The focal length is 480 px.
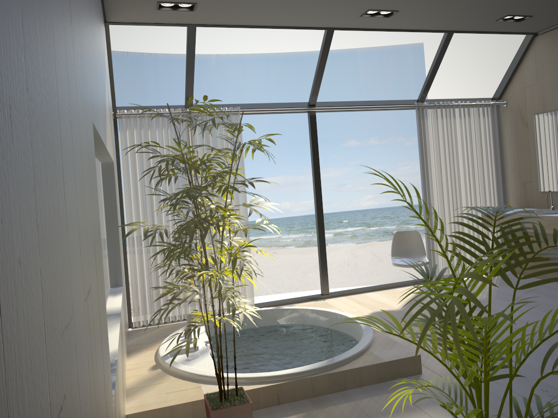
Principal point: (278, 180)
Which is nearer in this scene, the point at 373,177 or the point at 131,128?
the point at 131,128

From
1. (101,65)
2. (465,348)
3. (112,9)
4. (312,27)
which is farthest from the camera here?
(312,27)

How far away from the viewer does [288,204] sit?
15.7 m

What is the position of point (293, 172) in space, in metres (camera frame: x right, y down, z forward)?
(0.49, -0.24, 15.78)

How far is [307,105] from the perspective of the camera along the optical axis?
5272mm

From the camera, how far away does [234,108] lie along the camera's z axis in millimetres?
4948

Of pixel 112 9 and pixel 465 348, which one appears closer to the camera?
pixel 465 348

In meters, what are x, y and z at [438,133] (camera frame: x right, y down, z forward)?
(1.85, -0.54, 5.60)

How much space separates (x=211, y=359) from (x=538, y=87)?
4592mm

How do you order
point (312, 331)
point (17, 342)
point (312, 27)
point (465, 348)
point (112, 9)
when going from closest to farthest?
point (17, 342) < point (465, 348) < point (112, 9) < point (312, 331) < point (312, 27)

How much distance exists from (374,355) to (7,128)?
3088 mm

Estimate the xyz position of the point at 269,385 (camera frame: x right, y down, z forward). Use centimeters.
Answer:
(-6, 120, 282)

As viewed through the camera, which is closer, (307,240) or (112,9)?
(112,9)

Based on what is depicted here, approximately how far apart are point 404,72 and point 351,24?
1197 cm

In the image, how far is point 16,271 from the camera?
44 centimetres

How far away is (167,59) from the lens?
48.9 ft

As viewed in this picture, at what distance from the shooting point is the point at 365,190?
1591 centimetres

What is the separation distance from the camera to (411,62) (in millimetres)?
15881

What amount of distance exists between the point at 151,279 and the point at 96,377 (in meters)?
3.64

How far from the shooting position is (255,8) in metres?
3.99

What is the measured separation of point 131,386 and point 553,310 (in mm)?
3557

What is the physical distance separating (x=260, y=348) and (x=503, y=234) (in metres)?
2.59

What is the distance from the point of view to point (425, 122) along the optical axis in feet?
18.3
